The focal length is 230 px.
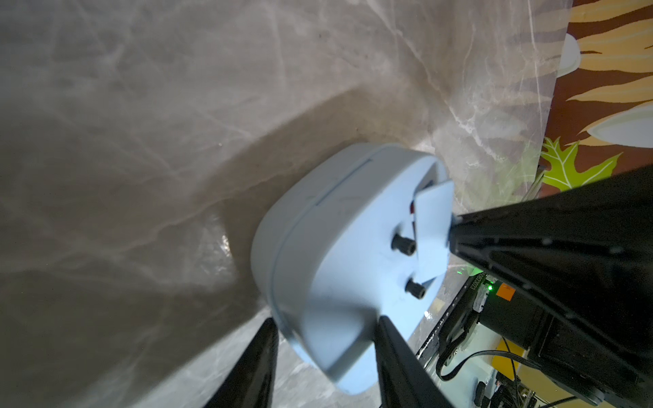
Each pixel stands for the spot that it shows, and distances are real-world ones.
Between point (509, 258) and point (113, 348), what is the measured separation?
0.15 m

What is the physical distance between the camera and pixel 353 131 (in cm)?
11.4

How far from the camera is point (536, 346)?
26.1 centimetres

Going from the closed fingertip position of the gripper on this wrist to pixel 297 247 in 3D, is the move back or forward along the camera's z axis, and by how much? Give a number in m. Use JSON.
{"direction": "back", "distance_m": 0.020}

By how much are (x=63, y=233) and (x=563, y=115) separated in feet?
1.98

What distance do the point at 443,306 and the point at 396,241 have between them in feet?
0.78

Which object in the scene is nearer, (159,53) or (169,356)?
(159,53)

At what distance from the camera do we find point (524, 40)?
0.746 ft

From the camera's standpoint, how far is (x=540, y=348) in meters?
0.26

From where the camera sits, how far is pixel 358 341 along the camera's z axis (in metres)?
0.09

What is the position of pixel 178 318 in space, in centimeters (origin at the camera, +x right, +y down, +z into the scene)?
(-5.3, 4.0, 8.3)

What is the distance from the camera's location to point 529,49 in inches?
9.54

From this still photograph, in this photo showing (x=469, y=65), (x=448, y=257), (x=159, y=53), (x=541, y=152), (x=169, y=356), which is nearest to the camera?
(x=159, y=53)

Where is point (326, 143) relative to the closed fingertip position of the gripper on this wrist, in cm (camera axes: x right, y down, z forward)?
(0.1, -7.6, 1.0)

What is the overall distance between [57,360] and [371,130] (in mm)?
139

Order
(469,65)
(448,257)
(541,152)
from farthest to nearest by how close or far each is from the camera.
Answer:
1. (541,152)
2. (469,65)
3. (448,257)

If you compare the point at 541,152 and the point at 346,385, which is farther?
the point at 541,152

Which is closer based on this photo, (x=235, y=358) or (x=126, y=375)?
(x=126, y=375)

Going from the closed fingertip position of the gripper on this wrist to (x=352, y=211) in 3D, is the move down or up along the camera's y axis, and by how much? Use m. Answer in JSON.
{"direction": "up", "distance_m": 0.047}

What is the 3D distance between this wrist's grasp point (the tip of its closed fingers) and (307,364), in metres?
0.06

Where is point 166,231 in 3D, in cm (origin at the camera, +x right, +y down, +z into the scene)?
(-5.1, 0.9, 7.4)

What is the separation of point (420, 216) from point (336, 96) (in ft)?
0.20

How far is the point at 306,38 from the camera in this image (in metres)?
0.09

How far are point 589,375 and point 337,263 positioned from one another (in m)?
0.33

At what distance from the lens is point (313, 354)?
7.6 cm

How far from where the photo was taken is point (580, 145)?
0.40 m

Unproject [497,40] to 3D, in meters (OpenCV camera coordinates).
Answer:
(0.144, -0.125, 0.190)
